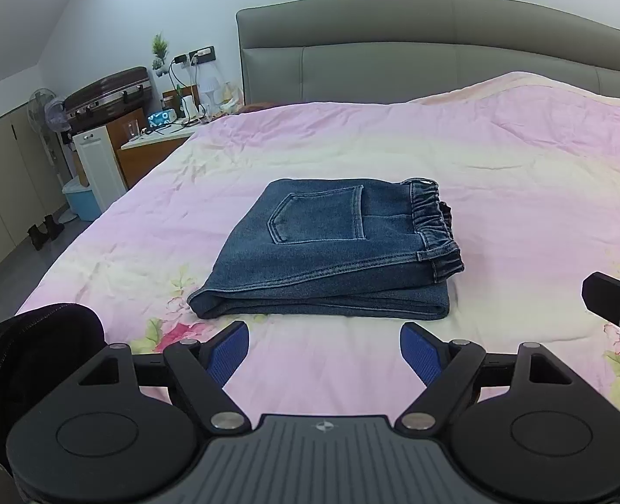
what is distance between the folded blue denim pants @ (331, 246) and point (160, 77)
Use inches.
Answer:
79.7
